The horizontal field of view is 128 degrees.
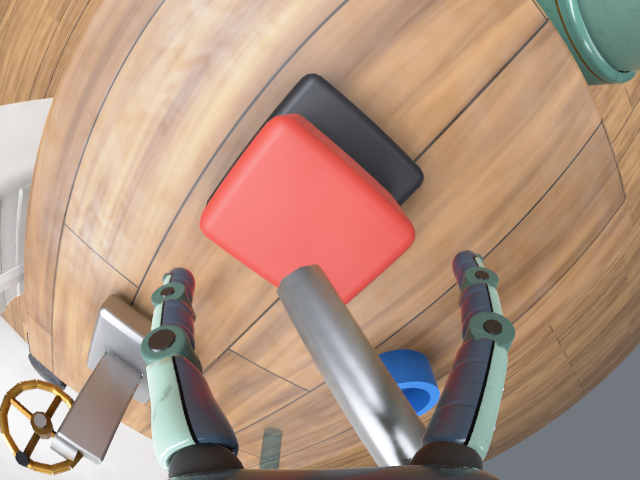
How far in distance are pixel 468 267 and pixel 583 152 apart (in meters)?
0.292

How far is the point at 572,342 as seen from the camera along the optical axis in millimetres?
1463

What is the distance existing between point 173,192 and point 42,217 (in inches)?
8.81

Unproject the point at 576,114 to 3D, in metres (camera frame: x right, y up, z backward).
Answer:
(0.264, 0.129, -0.190)

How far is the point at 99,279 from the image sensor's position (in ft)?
0.925

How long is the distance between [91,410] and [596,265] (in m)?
0.671

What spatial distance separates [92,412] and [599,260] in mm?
675

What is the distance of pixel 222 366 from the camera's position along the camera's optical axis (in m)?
0.338

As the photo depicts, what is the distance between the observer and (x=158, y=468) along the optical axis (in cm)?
182.0

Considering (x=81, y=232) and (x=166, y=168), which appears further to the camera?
(x=81, y=232)

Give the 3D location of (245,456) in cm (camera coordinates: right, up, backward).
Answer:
(-16.4, -47.5, -48.9)

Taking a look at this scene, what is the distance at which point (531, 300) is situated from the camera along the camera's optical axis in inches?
11.46

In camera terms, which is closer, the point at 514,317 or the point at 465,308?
the point at 465,308

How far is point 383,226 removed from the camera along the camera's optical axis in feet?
0.461

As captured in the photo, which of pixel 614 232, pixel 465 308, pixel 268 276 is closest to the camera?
pixel 465 308

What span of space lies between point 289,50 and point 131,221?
22.0 cm

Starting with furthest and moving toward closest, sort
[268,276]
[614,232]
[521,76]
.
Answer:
[614,232], [521,76], [268,276]

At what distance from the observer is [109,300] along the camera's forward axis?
0.887 ft

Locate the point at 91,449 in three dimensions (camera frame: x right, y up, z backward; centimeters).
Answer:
(-24.3, -22.3, -17.6)

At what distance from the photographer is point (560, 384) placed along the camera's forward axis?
1.733m

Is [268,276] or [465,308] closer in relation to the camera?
[465,308]

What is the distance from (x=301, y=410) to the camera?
382 millimetres

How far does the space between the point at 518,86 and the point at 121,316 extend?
1.554 ft
